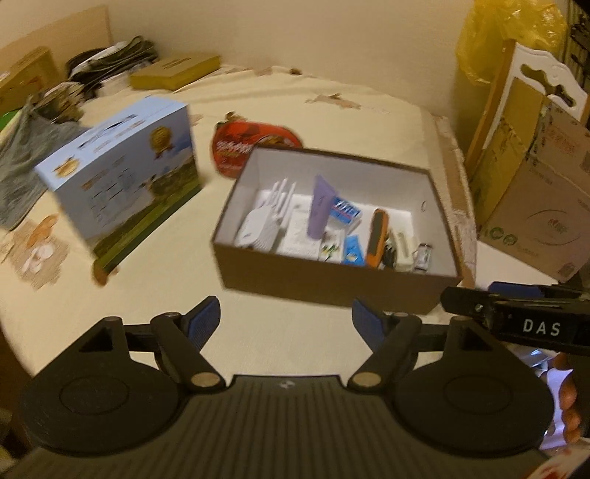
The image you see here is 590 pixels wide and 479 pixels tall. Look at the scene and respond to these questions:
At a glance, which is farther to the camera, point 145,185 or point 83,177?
point 145,185

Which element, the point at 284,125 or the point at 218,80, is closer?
the point at 284,125

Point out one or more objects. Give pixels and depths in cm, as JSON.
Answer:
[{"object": "blue packet", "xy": [345, 213], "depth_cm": 49.7}, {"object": "open brown shoebox", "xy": [332, 280], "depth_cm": 35.1}, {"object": "light-blue printed carton", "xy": [125, 177], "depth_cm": 37.8}, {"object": "yellow flat box", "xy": [175, 70], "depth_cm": 96.0}, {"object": "purple tube", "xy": [322, 206], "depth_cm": 39.2}, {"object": "red round mat", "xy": [235, 136], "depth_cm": 54.4}]

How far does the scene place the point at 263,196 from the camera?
0.56 metres

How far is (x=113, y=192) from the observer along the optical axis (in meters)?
0.37

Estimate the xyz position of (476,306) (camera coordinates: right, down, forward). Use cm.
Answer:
(11.6, 4.4, 13.5)

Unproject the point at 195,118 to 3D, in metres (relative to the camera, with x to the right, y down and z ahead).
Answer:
(-0.288, -0.367, 0.785)

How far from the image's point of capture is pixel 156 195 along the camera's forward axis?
0.46 meters

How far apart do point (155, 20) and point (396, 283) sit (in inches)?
65.71

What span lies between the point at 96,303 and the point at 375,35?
121.4cm

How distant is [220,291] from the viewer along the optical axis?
0.42 meters

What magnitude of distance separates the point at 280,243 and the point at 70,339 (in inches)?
15.99

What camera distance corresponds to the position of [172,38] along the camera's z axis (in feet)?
3.63

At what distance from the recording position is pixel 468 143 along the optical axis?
958 millimetres

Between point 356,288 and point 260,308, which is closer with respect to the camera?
point 356,288

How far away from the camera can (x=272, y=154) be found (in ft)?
1.64

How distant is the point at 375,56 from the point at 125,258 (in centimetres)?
110.4

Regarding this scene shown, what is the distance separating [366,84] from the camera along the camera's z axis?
1005mm
